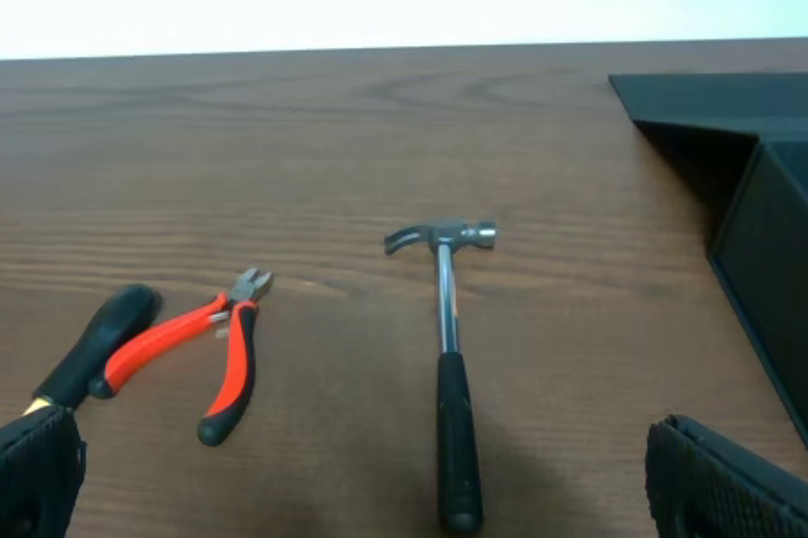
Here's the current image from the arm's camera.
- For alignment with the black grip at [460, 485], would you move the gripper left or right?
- Right
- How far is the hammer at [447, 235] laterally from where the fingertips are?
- Right by 4.8 cm
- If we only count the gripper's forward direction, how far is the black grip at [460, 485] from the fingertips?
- Roughly 9.3 cm
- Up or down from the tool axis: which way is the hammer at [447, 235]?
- Down
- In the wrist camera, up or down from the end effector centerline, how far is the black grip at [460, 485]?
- Down by 11.8 cm
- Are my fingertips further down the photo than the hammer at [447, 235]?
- Yes
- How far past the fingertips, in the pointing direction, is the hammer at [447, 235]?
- Roughly 24.3 cm
